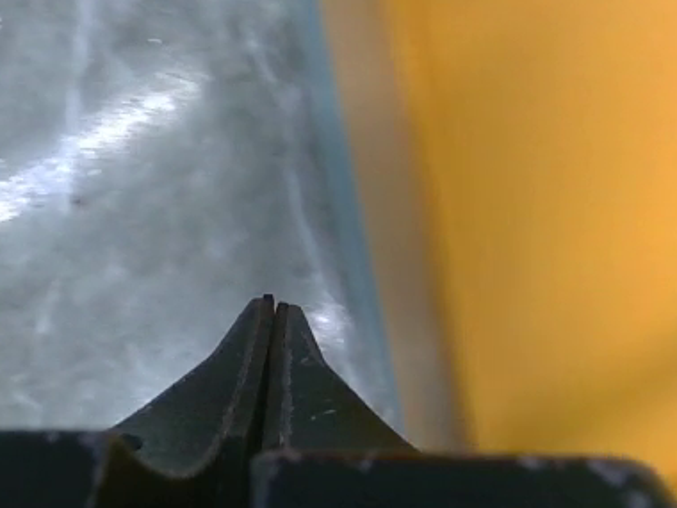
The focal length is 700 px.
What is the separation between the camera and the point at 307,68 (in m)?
0.235

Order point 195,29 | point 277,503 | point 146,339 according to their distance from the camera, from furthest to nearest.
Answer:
1. point 146,339
2. point 195,29
3. point 277,503

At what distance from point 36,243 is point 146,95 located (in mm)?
64

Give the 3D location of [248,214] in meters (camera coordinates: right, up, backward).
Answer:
(-0.032, 0.014, -0.243)

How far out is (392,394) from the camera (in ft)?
0.867

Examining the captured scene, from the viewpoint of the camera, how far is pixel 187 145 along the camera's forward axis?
23.5 centimetres

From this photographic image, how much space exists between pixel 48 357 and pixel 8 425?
3.0 centimetres

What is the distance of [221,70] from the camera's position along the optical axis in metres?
0.231

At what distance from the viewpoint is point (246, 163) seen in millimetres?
239

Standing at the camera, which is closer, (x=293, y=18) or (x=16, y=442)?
(x=16, y=442)

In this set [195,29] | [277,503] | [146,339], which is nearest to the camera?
[277,503]

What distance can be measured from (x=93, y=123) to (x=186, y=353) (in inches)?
3.42

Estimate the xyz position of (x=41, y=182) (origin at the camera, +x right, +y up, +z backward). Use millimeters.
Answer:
(-101, 24, -231)

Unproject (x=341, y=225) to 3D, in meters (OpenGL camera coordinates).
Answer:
(0.001, 0.010, -0.248)

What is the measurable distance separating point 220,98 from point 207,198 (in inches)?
1.35

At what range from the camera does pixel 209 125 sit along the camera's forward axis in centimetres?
23.5

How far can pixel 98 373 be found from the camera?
248 millimetres

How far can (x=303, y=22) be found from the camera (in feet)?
0.759

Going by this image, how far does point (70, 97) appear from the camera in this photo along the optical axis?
8.92 inches

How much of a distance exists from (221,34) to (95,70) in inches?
1.72

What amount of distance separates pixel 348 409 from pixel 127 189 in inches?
6.64

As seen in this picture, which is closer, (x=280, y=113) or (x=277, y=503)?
(x=277, y=503)

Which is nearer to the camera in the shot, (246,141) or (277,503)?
(277,503)
